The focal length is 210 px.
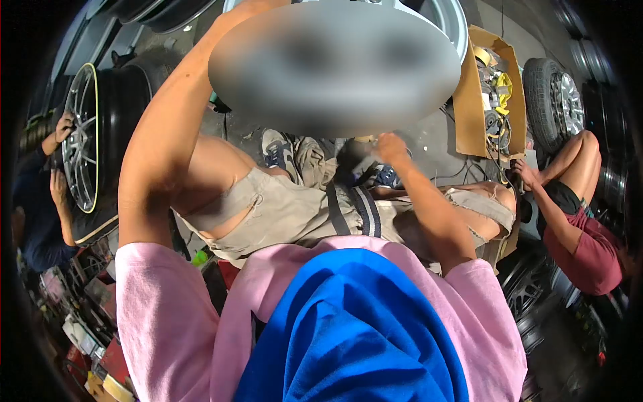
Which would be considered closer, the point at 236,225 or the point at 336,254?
the point at 336,254

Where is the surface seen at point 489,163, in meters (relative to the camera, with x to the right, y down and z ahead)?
(0.698, -0.198, 0.664)

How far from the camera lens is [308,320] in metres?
0.18

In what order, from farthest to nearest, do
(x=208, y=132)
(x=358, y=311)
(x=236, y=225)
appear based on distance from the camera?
(x=208, y=132), (x=236, y=225), (x=358, y=311)

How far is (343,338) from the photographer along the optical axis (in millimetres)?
156

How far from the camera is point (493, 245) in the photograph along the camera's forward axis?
658mm

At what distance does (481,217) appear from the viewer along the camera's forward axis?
335 millimetres

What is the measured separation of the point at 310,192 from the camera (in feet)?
1.48

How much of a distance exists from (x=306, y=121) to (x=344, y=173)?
0.739 feet

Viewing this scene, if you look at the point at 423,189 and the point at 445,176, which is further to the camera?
the point at 445,176

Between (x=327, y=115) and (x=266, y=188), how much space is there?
0.40 metres

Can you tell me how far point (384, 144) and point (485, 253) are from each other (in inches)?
28.33

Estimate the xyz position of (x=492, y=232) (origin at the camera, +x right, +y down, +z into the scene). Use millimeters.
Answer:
(357, 51, 337)

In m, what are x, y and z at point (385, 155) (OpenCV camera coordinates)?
(0.136, -0.124, 0.452)

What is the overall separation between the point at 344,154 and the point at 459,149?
1.366 ft

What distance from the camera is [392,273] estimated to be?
225 mm

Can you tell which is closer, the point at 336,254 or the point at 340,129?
the point at 336,254

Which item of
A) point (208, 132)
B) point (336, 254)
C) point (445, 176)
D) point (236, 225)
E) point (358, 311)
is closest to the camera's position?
point (358, 311)

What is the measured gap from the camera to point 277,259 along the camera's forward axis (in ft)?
1.03

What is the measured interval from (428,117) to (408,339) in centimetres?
70.2

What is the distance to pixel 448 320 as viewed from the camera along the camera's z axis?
178mm

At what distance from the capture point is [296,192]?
15.73 inches

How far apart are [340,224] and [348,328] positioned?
222mm
